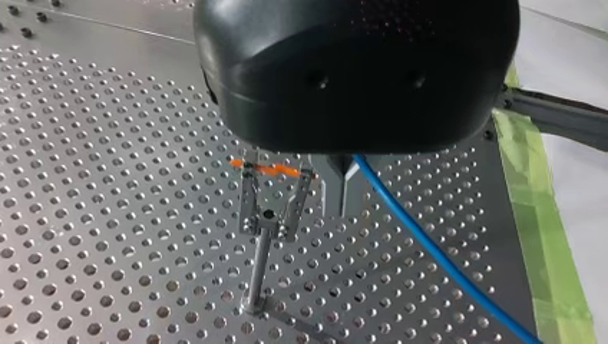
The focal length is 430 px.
[request] Tell me the distance from the viewpoint to the orange-tabbed fork clip seen at (x=271, y=221). In m, please. Answer in JSON.
[reply] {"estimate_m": 0.226}
[request] As seen in the photo, which lies farther from the camera: point (x=27, y=208) or point (x=568, y=65)? Answer in JSON.
[reply] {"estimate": "point (x=568, y=65)"}
[request] depth of point (x=562, y=241)
In m, please. Answer in JSON.
[reply] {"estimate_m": 0.406}
[request] Find the distance between the orange-tabbed fork clip seen at (x=271, y=221) and point (x=525, y=134). In m, please. Answer in JSON.
[reply] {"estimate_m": 0.371}
[request] hey which is further back, point (x=119, y=70) or point (x=43, y=257)
Answer in JSON.
[reply] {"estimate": "point (x=119, y=70)"}
[request] How far away does point (x=539, y=175) sit from the point where this was shot? In m, please. Answer in JSON.
[reply] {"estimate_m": 0.452}
[request] dist point (x=119, y=70) to point (x=562, y=241)? In m, please. Answer in JSON.
[reply] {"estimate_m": 0.460}
[request] Give me the range from the camera to point (x=525, y=134). In m, please. Answer in JSON.
[reply] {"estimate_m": 0.481}
